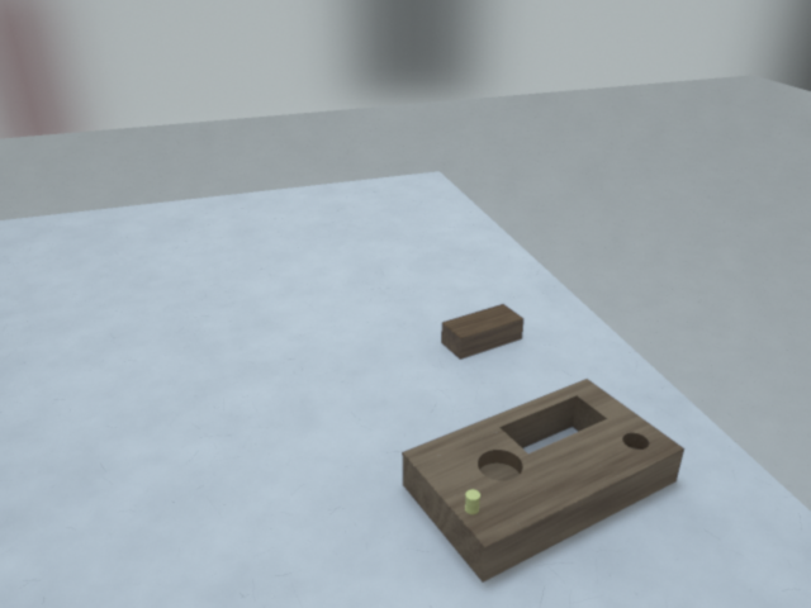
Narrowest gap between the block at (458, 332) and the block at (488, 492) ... 13.1 centimeters
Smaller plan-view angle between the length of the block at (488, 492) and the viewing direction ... 60 deg
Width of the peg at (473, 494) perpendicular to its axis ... 1.1 centimeters
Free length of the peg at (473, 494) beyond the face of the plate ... 1.5 centimeters
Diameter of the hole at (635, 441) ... 2.2 centimeters
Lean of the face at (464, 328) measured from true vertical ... 89 deg
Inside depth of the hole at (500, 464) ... 1.5 centimeters
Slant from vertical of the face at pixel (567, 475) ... 90 deg
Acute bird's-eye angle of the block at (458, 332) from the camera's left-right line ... 29 deg
